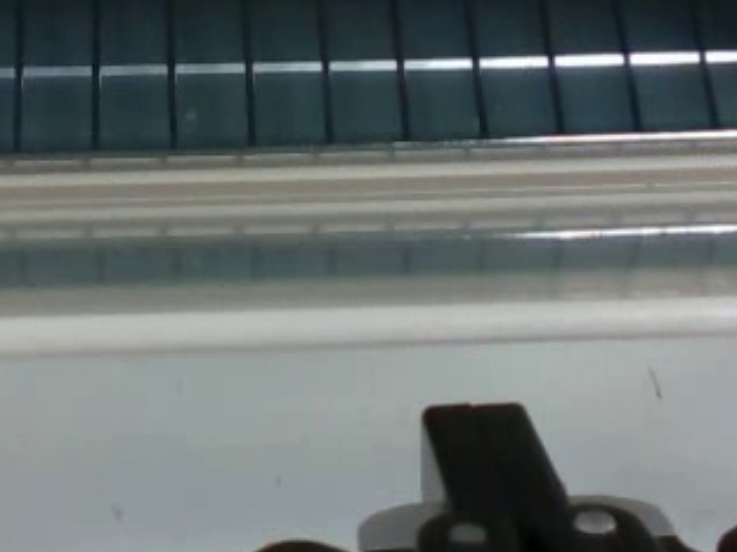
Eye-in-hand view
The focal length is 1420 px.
Operator: Of the two, the spot at pixel (x=3, y=470) and the spot at pixel (x=705, y=53), which is closest to the camera?
Robot: The spot at pixel (x=3, y=470).
Operator: how far is the spot at pixel (x=3, y=470) from the door at (x=95, y=463) in real life
Answer in cm.
Robot: 2.8 cm.
Operator: How far from the camera would you say the door at (x=95, y=463) is in cm?
Robot: 43.3 cm.
Operator: Tell me how far into the scene the spot at pixel (x=348, y=53) sits, measured from the camera. Answer in cm.
Robot: 49.1 cm.
Operator: What's the distance from my viewpoint to the spot at pixel (x=166, y=130) in cm?
Robot: 47.3 cm.
